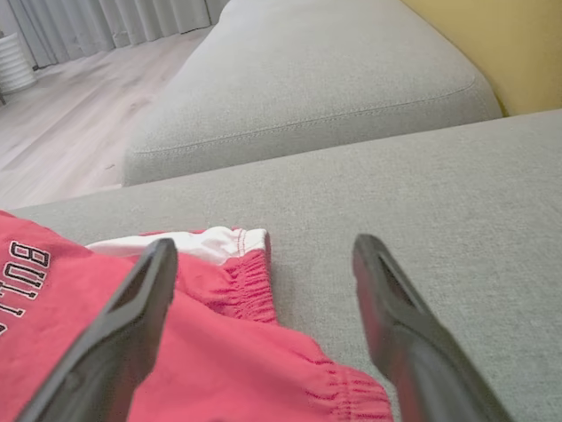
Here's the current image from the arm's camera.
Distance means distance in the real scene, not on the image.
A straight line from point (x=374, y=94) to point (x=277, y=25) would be 0.503 m long.
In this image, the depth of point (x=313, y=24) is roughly 0.945 m.
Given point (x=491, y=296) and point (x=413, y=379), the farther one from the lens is point (x=491, y=296).
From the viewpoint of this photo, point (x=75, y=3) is 3.572 m away.
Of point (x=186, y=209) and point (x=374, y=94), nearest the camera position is point (x=186, y=209).
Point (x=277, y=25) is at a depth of 1.011 m.
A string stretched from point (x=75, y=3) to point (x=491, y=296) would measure 4.208 m.
